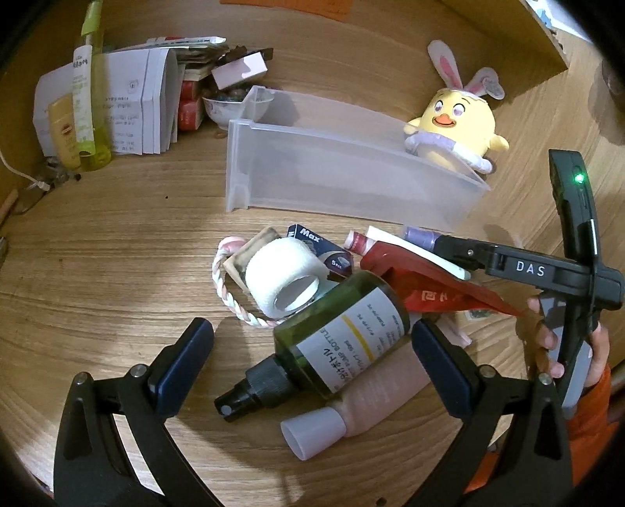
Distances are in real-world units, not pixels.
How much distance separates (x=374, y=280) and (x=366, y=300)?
0.038 ft

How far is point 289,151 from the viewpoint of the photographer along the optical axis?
15.8 cm

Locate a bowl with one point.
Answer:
(234, 105)

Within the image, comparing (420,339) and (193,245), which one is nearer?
(420,339)

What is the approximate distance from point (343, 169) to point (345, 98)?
0.293m

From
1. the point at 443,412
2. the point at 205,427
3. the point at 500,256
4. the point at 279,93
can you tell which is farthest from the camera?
the point at 279,93

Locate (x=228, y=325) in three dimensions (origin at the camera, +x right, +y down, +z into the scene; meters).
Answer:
(-0.047, 0.041, 0.124)

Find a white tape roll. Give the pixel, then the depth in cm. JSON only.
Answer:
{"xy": [284, 276], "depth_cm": 10.9}

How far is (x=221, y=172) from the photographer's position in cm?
22.6

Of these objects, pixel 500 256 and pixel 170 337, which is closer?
pixel 170 337

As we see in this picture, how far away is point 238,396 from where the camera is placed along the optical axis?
0.086m

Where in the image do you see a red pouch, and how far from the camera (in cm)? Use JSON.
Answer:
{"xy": [429, 288], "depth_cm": 12.9}

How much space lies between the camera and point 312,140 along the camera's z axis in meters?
0.152

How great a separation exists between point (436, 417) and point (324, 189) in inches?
7.30

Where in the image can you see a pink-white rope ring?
(230, 296)

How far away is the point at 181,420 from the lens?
81 mm

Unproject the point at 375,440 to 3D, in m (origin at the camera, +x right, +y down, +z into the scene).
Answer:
(0.033, 0.099, 0.093)

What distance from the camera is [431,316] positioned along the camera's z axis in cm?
16.0

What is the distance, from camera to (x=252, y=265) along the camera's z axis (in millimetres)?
115

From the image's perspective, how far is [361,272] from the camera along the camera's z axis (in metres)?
0.109

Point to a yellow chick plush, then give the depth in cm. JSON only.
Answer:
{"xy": [457, 124], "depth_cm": 30.3}

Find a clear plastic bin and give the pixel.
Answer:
[351, 172]

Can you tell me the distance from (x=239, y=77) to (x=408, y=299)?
325mm
